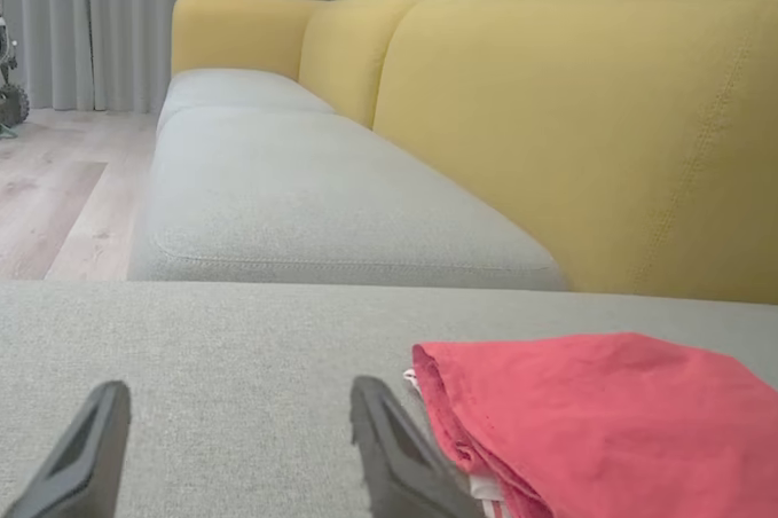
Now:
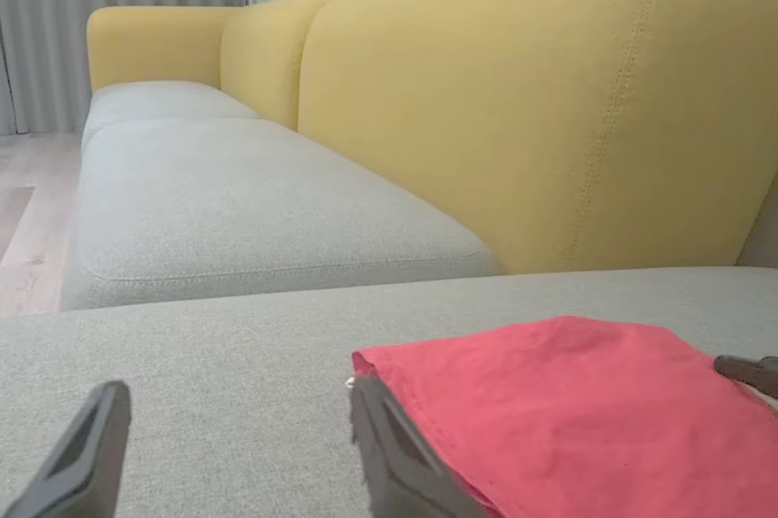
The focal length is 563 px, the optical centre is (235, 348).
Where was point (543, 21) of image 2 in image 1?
[642, 38]
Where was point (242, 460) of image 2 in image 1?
[297, 432]
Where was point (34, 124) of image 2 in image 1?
[112, 102]
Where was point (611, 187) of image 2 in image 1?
[694, 214]
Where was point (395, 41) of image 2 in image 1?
[485, 47]
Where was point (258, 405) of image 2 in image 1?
[316, 384]
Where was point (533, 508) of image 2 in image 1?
[577, 506]
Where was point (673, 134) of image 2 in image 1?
[766, 166]
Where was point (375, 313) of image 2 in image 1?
[437, 313]
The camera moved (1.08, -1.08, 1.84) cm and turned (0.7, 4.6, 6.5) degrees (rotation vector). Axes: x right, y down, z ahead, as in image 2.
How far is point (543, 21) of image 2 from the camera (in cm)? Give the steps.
Match in image 1: (642, 38)
Lens distortion: too large to triangulate
Estimated depth ≈ 69.1 cm
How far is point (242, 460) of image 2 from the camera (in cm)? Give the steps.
Match in image 1: (297, 432)
Lens distortion: small
Without the rotation = (297, 432) rotated by (-0.7, -4.6, -6.5) degrees = (261, 434)
Parallax in y = 434 - 460 = -26 px
Pixels from centre = 434 - 348 = 86 px
Depth = (focal length · move down - pixels from centre · move ahead) / parallax = (563 · (-1.08) - 86 · 1.84) / (-26) = (-608.04 - 158.24) / (-26) = -766.28 / (-26) = 29.5 cm
